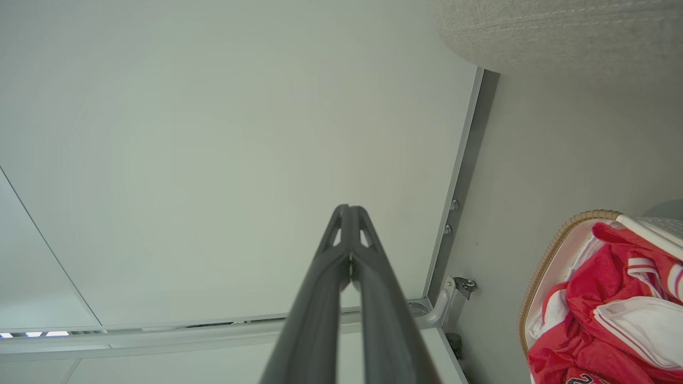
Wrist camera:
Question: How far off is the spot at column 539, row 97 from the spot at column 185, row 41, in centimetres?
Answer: About 76.4 centimetres

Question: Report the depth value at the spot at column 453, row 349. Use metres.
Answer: About 0.893 metres

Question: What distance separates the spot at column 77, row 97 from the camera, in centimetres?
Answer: About 55.3 centimetres

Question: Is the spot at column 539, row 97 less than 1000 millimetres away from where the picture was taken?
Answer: Yep

